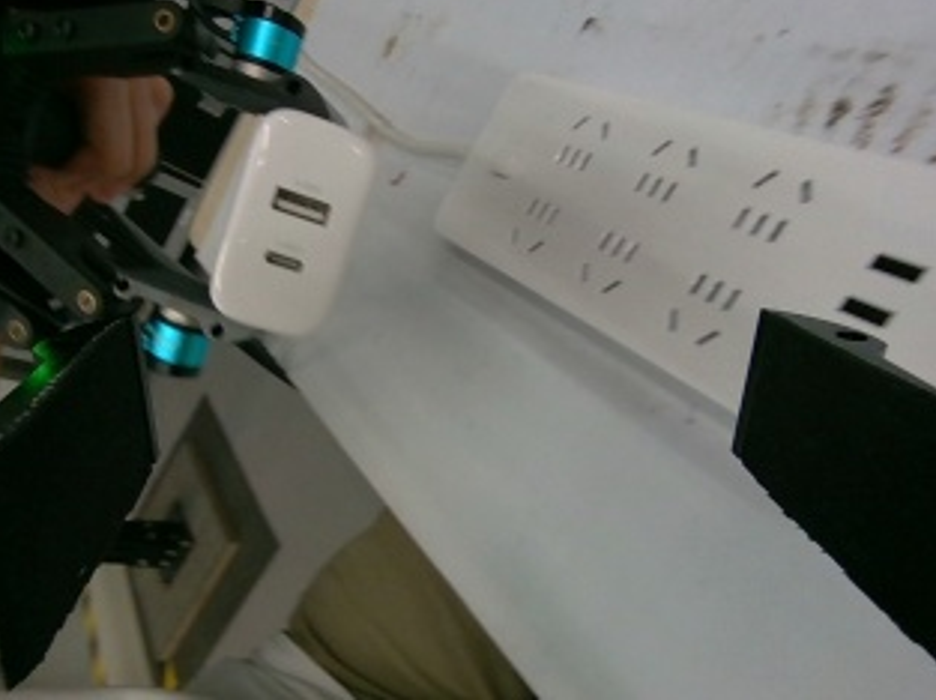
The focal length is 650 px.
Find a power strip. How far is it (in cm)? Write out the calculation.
Location: (704, 237)
Edges: (705, 396), (764, 133)
Apparent span = √((764 - 705)² + (396 - 133)²) = 270 px
True span ≈ 9.1 cm
Distance from the camera = focal length × true span / apparent span = 650 × 9.1 / 270 = 21.9 cm
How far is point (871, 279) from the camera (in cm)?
18.3
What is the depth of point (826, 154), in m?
0.201
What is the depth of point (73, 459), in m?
0.075
